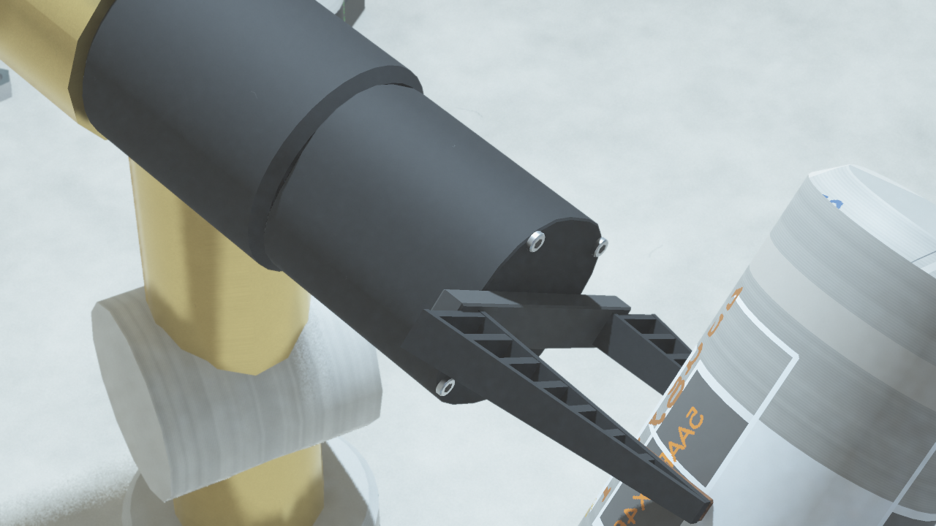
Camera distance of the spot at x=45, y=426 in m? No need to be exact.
~0.97 m
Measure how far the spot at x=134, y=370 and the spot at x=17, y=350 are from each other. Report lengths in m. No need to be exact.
~0.23 m
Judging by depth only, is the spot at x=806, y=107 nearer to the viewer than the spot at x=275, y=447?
No
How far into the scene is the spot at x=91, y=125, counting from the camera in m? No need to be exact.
~0.53 m
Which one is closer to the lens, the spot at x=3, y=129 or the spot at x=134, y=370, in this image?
The spot at x=134, y=370
